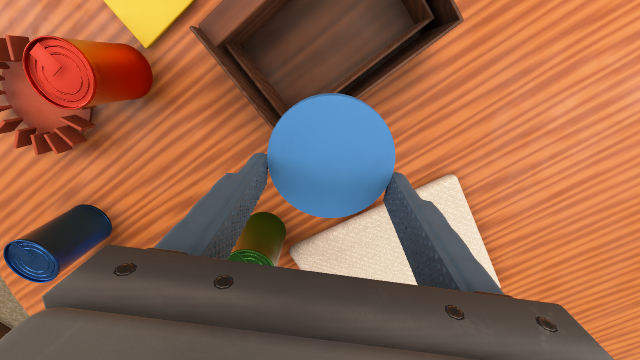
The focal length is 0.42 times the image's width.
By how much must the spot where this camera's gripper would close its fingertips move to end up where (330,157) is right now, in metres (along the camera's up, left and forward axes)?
(0.014, -0.002, -0.014)

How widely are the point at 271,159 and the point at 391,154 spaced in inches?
3.26

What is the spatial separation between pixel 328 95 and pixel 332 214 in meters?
0.086

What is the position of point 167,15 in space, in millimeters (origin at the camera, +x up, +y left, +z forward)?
(177, 164, 302)

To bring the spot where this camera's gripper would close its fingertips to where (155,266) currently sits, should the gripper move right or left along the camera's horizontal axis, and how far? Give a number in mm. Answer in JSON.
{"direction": "left", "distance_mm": 47}

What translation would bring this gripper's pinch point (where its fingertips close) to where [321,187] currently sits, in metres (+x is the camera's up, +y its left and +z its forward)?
(-0.007, 0.004, -0.006)

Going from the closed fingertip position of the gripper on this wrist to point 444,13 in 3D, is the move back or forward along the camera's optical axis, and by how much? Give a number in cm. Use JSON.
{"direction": "forward", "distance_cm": 2.9}

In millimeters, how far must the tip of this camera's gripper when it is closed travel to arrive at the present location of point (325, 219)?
197

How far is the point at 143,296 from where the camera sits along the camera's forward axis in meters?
0.062

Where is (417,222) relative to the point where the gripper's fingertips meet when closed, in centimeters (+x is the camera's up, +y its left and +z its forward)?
(-2.3, -4.3, -6.9)

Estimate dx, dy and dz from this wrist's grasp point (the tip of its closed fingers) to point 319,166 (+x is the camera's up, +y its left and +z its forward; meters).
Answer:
(0.008, 0.006, -0.012)

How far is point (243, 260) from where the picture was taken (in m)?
0.320

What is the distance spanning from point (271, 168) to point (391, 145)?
0.084 metres

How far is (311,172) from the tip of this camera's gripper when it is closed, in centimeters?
1.6

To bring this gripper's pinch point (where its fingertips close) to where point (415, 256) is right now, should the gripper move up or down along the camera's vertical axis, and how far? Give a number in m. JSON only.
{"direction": "down", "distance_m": 0.039}

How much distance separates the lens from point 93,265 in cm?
6.8

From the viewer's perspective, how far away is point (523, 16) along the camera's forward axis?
0.297m

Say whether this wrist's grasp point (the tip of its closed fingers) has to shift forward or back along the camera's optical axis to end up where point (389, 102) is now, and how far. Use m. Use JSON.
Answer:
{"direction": "forward", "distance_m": 0.126}

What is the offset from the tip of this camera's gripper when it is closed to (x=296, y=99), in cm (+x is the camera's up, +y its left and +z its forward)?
(9.1, 3.3, 11.5)

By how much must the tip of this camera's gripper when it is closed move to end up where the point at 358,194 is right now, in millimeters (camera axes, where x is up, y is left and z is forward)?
(-12, -22, -5)
